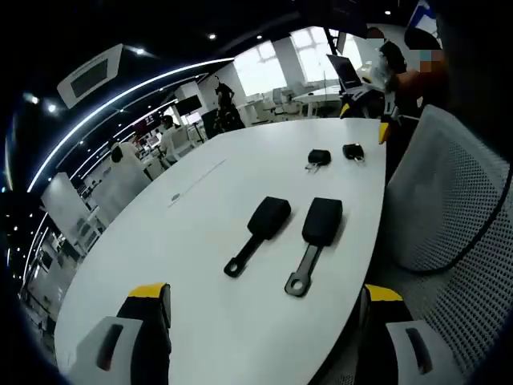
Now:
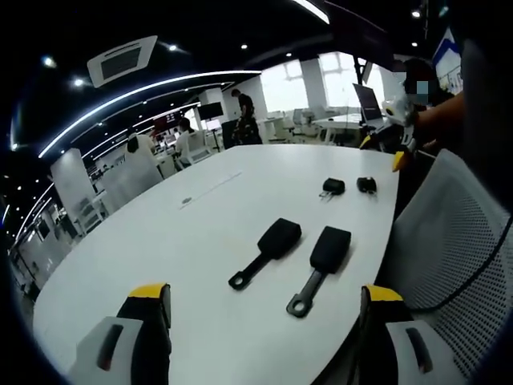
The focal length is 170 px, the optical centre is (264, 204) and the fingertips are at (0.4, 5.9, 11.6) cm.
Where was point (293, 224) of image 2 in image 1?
[281, 201]
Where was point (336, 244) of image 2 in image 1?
[327, 215]
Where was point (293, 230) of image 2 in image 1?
[282, 207]
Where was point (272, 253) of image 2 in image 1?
[264, 233]
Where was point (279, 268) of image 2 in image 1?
[272, 248]
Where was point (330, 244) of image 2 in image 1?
[321, 215]
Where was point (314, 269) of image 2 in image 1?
[308, 244]
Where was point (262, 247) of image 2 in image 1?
[252, 229]
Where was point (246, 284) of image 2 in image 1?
[241, 269]
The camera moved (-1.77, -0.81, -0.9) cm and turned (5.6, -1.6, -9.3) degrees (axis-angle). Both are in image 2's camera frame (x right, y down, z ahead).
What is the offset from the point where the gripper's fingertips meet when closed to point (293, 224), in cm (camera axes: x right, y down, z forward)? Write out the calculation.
In image 1: (281, 201)
Lens distortion: small
Without the rotation = (281, 201) rotated by (-5.6, 1.6, 9.3) degrees = (285, 221)
Disparity in x = 285 - 293 = -8 px, too small to triangulate
Depth by eye ≈ 29.9 cm
Right of the camera ≈ 5.3 cm
Down from the camera ≈ 3.7 cm
From the fingertips = (right, down, depth) - fingertips = (5.3, 3.7, 29.9) - (0.4, 5.9, 11.6) = (4.9, -2.2, 18.3) cm
Between the fingers? no
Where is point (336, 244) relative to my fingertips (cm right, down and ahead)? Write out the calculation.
In image 1: (327, 215)
Lens distortion: small
Without the rotation = (327, 215) rotated by (-5.6, 1.6, 9.3) degrees = (329, 243)
Disparity in x = 329 - 336 = -7 px, too small to triangulate
Depth by eye ≈ 23.8 cm
Right of the camera ≈ 11.0 cm
Down from the camera ≈ 6.2 cm
From the fingertips = (right, down, depth) - fingertips = (11.0, 6.2, 23.8) - (0.4, 5.9, 11.6) = (10.6, 0.3, 12.2) cm
Between the fingers? no
